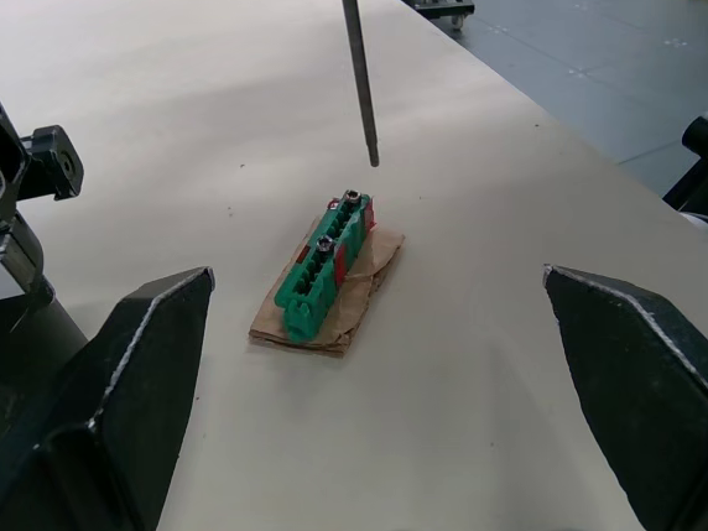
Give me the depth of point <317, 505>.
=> Estimated at 10.3 centimetres.
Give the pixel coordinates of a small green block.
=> <323, 267>
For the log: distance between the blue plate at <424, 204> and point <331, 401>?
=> I'd need a view that shows the blue plate, and this one doesn't.
